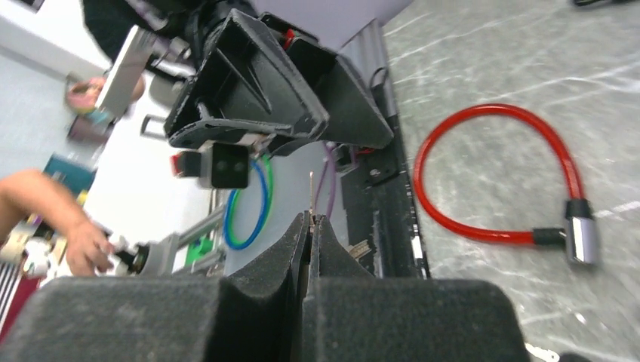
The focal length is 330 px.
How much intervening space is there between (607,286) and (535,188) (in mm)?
112

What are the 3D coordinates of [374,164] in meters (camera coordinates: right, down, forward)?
(0.080, -0.025, 0.536)

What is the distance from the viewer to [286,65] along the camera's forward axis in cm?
16.6

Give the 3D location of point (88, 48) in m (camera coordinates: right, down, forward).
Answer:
(-1.932, -1.066, 2.637)

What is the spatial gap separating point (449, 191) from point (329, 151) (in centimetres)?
27.0

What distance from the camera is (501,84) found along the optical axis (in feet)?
1.42

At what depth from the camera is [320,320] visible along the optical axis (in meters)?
0.03

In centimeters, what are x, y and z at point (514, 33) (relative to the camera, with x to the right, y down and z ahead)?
(26.0, -20.2, 44.8)

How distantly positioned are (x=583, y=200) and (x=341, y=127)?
253mm

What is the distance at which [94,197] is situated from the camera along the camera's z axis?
2.38m

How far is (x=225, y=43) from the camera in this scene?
178 mm

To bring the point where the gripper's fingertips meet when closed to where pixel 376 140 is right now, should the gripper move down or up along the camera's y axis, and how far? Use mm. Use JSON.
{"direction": "up", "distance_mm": 43}

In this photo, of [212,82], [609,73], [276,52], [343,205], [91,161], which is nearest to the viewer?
[276,52]

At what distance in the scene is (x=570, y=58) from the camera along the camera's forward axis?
1.248ft

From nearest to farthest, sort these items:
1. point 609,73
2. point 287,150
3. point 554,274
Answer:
point 287,150 < point 554,274 < point 609,73

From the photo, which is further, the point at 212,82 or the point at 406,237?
the point at 406,237

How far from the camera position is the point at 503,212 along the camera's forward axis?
14.55 inches

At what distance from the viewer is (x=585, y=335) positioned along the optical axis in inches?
11.11

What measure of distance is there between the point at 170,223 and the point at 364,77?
8.240 ft

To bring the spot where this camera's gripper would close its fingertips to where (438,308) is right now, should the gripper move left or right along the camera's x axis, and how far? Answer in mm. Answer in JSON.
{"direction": "right", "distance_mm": 17}

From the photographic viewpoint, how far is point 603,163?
320mm

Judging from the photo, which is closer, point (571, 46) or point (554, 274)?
point (554, 274)

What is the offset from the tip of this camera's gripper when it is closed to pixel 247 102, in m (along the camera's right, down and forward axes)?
(-0.038, -0.062, 0.036)

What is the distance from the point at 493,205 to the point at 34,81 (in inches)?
135.04

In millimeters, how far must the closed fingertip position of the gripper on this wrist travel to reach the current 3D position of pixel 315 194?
471

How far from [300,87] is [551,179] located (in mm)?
319

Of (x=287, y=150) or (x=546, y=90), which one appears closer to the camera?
(x=287, y=150)
